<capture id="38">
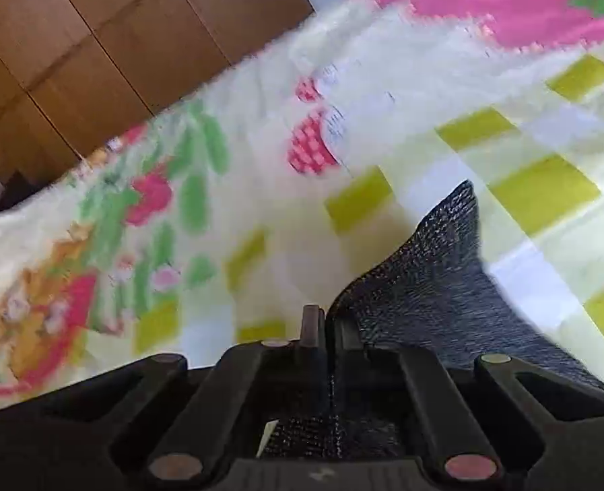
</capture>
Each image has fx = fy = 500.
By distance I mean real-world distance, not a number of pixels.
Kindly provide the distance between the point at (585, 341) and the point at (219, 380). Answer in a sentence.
Taking depth into account, the point at (585, 341) and the point at (219, 380) are 208 mm apart.
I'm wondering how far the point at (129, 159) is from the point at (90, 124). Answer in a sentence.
A straight line from the point at (90, 124) to the point at (129, 159) would be 1351 mm long.
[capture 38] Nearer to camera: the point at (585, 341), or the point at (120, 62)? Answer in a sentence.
When the point at (585, 341) and the point at (120, 62) are compared by distance to the camera, the closer is the point at (585, 341).
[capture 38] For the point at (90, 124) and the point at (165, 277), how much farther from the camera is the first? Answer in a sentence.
The extra depth of the point at (90, 124) over the point at (165, 277) is 1550 mm.
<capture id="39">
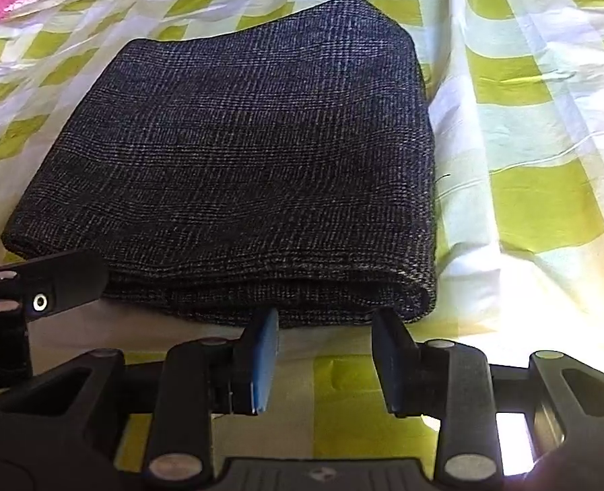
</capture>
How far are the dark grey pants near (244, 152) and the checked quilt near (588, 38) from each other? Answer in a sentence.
Between the dark grey pants near (244, 152) and the checked quilt near (588, 38), the distance is 262 mm.
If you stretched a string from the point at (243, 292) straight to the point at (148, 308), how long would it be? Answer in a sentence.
The distance separating the point at (243, 292) and the point at (148, 308) is roughly 57 mm.
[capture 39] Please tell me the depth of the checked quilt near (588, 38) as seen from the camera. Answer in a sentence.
The camera is separated from the checked quilt near (588, 38) by 299 mm.
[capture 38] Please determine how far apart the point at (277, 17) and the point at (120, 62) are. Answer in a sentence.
distance from the point at (277, 17) to the point at (120, 62) is roughly 697 mm
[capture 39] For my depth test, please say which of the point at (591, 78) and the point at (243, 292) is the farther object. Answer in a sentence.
Between the point at (591, 78) and the point at (243, 292), the object deeper in the scene is the point at (591, 78).
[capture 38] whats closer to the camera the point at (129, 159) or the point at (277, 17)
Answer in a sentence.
The nearer to the camera, of the point at (129, 159) and the point at (277, 17), is the point at (129, 159).
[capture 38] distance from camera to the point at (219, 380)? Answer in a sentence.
The camera is separated from the point at (219, 380) by 82 mm.
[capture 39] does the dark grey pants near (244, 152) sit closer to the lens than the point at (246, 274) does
no
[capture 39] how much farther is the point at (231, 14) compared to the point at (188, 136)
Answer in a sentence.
The front-to-back separation from the point at (188, 136) back to the point at (231, 14) is 169 mm.
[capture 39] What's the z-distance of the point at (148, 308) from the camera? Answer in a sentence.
The distance between the lens and the point at (148, 308) is 233 mm.
